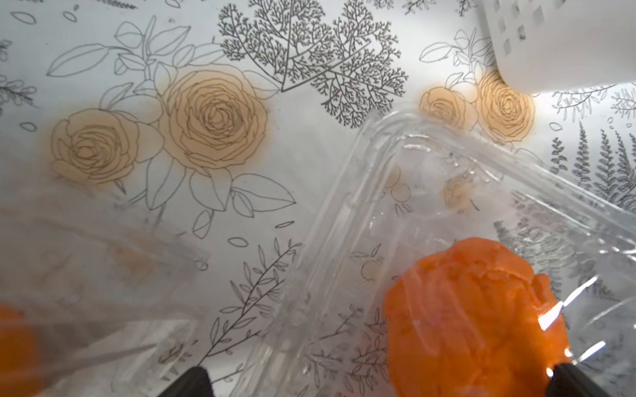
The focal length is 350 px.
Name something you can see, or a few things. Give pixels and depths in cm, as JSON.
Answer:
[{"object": "white basket", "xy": [598, 43], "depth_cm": 10.2}]

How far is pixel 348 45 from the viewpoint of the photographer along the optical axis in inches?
6.29

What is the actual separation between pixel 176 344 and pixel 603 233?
0.22m

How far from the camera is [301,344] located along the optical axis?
14.7 centimetres

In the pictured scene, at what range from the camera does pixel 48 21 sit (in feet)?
0.46

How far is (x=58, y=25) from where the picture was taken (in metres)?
0.14

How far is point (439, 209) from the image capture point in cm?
16.2

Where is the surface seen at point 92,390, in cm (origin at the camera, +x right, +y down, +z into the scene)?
(-7.4, 6.0, 13.5)

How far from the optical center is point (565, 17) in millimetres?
110

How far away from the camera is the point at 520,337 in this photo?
0.10 metres

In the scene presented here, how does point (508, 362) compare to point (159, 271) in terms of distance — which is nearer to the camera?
point (508, 362)

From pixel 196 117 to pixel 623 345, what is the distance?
250mm

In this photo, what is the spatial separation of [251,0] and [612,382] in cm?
26.2

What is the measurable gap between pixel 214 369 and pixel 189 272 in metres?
0.04

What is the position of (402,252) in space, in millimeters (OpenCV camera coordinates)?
(40, 23, 157)

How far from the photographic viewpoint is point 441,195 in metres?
0.16

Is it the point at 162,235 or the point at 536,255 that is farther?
the point at 536,255

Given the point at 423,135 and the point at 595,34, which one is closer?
the point at 595,34
